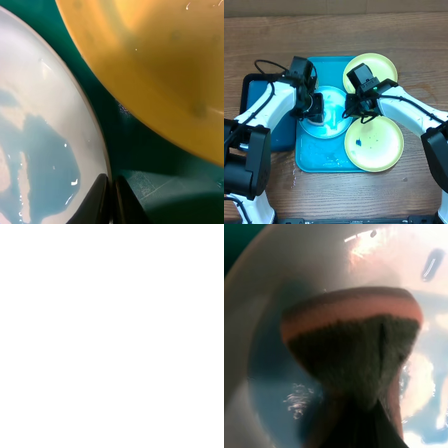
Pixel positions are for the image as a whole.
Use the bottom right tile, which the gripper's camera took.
Q: Give the depth of the sponge at <350, 330> relative to the camera. Measure in centimeters. Leave out the unit.
A: 9.2
Q: What depth would a depth sensor at the camera report for the spot at pixel <312, 415> in centimeters? Leave out the unit.
A: 10.7
Q: What depth would a depth sensor at the camera report for the spot at pixel <327, 299> in centimeters? Leave out the unit.
A: 9.0
Q: Give the depth of the spot at pixel <315, 371> relative to the camera. Measure in centimeters. Leave out the unit.
A: 9.8
Q: I want to know how far the spot at pixel <252, 263> is from the camera. Measure in centimeters. Leave out the unit.
A: 8.4
Q: Tell me the distance between the sponge at <350, 330> and the spot at pixel <250, 379>. Measure in centimeters. Leave out the unit.
A: 5.2
Q: Estimate how far the spot at pixel <252, 263> lies from the spot at pixel <312, 415> in the physical scene. Measure in centimeters. Leave out the unit.
A: 7.6
Q: Checking: how far is the spot at pixel <250, 379> from my camera right now in centimeters? Leave out the unit.
A: 10.0
